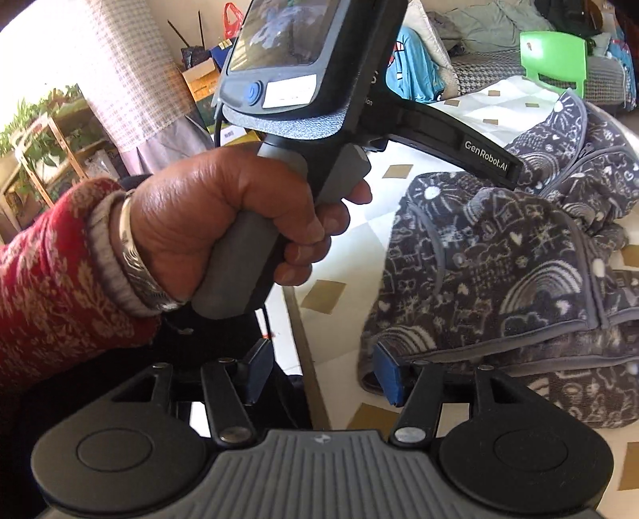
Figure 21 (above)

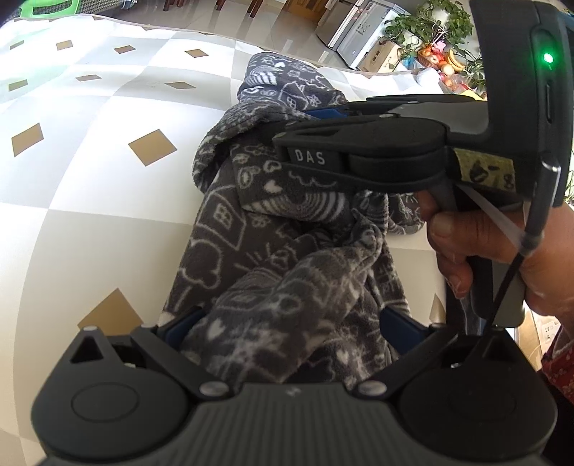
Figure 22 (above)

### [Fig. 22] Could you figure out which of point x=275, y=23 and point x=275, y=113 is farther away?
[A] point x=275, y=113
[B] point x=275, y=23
[B]

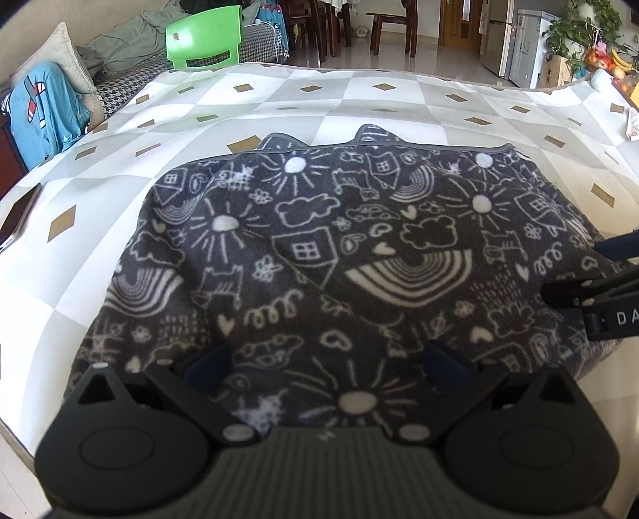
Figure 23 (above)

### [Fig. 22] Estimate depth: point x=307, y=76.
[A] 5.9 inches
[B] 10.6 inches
[B]

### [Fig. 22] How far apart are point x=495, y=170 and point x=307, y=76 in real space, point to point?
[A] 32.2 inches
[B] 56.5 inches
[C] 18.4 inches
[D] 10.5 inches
[D]

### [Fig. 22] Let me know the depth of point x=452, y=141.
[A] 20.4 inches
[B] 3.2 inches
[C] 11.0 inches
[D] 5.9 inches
[B]

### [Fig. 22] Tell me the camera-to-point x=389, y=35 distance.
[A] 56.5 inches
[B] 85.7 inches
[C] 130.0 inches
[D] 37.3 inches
[A]

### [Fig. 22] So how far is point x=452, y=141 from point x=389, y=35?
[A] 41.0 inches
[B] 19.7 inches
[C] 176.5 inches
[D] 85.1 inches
[D]

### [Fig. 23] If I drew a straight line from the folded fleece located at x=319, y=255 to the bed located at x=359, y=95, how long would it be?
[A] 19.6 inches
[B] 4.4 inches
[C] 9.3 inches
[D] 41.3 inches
[A]

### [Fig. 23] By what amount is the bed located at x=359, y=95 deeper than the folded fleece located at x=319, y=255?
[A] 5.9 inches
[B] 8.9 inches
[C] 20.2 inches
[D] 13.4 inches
[D]

